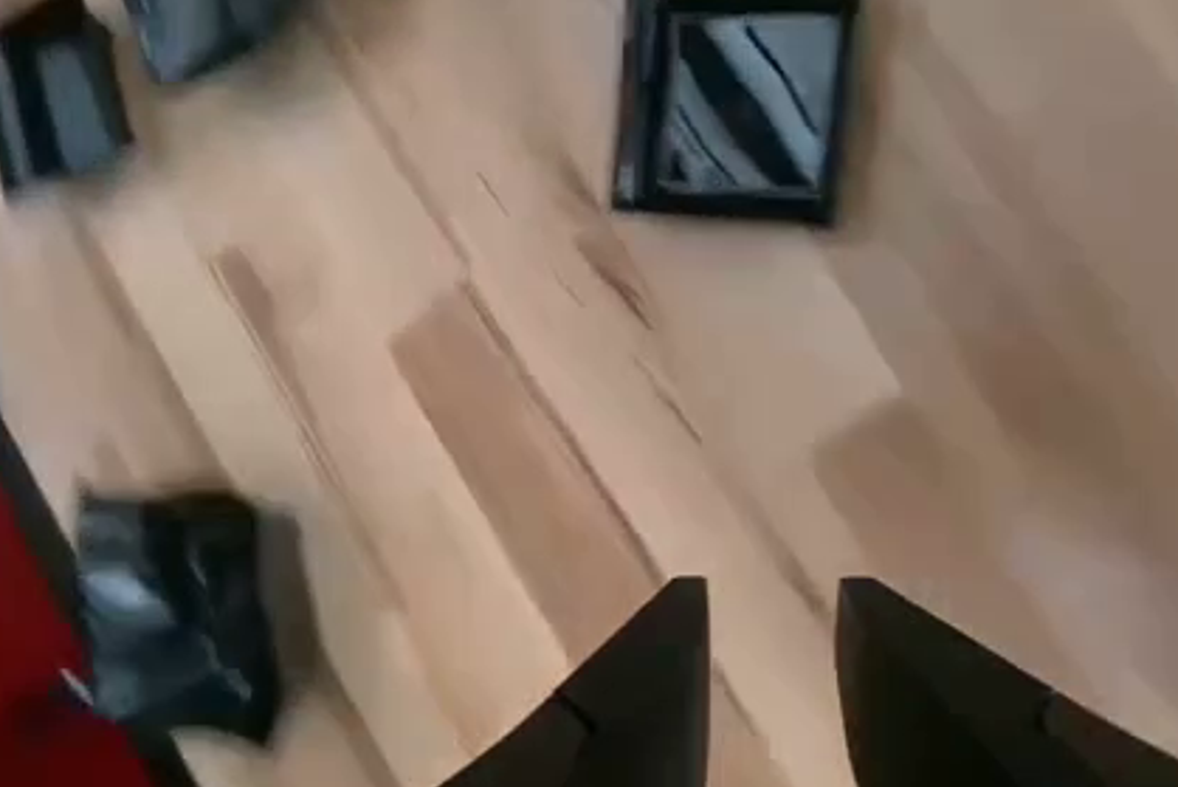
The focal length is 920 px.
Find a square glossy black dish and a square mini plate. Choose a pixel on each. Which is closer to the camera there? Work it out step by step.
Square glossy black dish: at (43, 55), depth ≈ 31.8 cm
Square mini plate: at (739, 35), depth ≈ 22.9 cm
Compare the depths: 22.9 < 31.8
Answer: square mini plate
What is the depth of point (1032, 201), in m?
0.214
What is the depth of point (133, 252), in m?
0.326
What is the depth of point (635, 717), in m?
0.070
